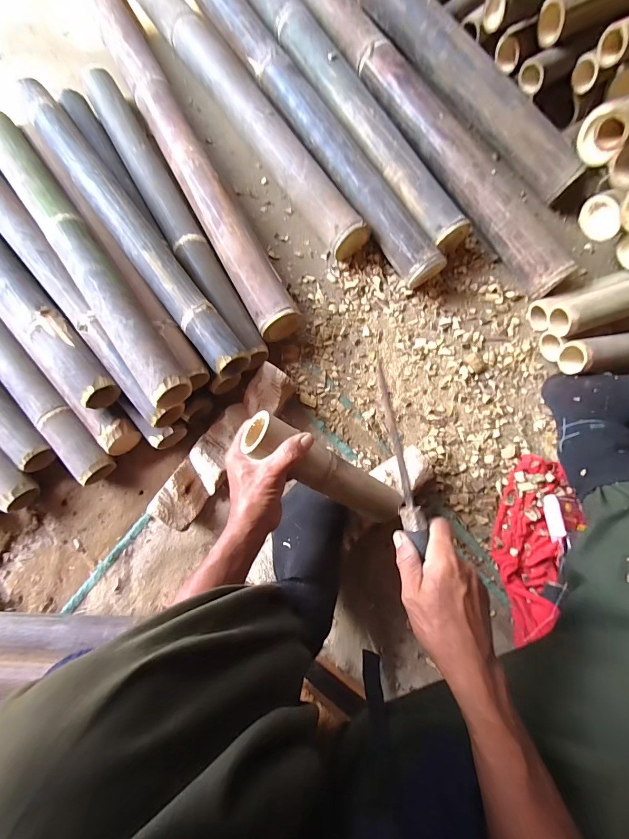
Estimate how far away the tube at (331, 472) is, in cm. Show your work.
Endpoints: (245, 427), (398, 516)
True size ≈ 23.6 cm
Size in pixels = √((398 - 245)² + (516 - 427)²) = 177 px
Focal length ≈ 350 px
Depth = focal length × true size / size in pixels = 350 × 23.6 / 177 = 46.7 cm
